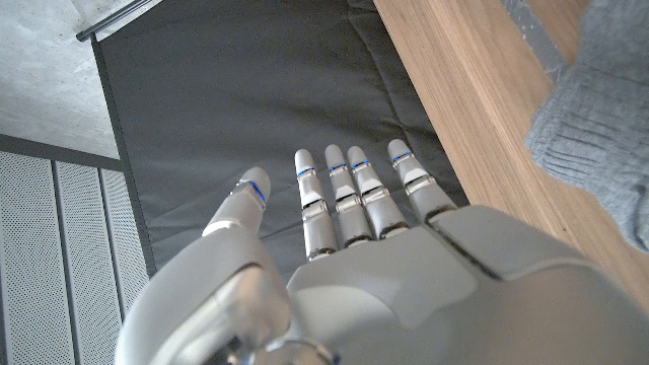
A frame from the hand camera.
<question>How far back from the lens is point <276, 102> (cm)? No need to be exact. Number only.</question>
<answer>56</answer>
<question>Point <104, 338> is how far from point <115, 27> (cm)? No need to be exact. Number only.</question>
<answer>120</answer>
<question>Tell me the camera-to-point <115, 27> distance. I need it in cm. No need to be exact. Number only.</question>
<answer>73</answer>
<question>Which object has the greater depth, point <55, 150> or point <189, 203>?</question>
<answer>point <55, 150></answer>
